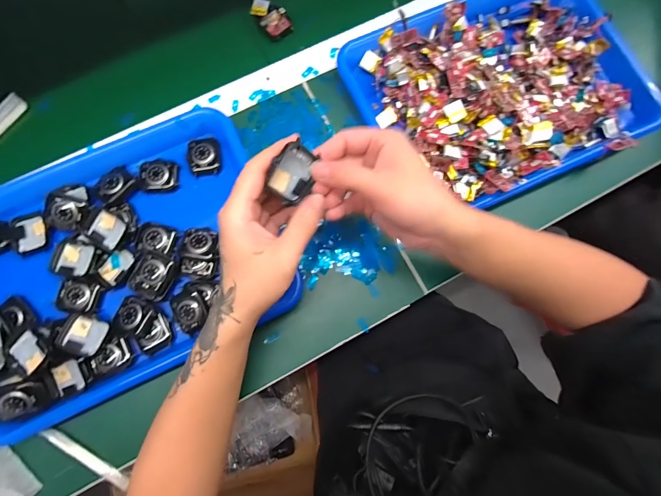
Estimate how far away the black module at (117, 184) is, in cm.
37.1
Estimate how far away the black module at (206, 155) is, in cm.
38.5
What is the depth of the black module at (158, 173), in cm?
37.7
